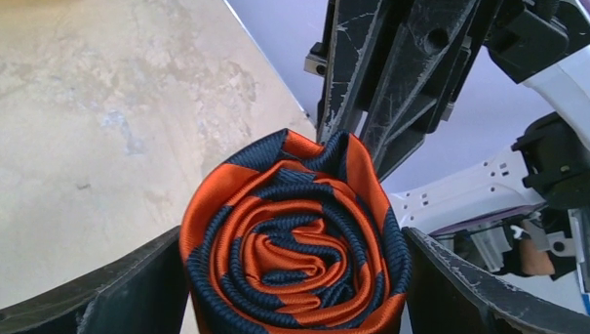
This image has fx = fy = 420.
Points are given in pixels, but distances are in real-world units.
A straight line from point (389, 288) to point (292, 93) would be 76.1 cm long.
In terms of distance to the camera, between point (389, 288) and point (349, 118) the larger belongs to point (349, 118).
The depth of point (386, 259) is 11.5 cm.
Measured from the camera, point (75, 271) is 38.2 cm away.
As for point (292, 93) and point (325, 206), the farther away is point (292, 93).
